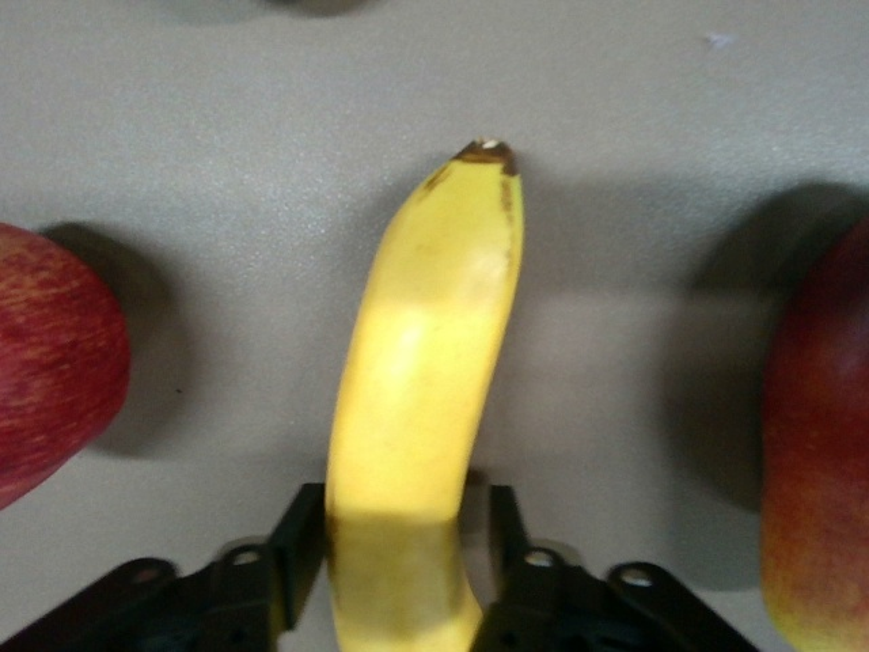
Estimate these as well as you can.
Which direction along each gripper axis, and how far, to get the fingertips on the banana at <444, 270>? Right: 1.2 cm / up: 8.0 cm / back: 4.0 cm.
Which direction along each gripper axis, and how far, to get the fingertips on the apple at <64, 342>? Left: 7.7 cm / up: 6.3 cm / back: 3.8 cm.
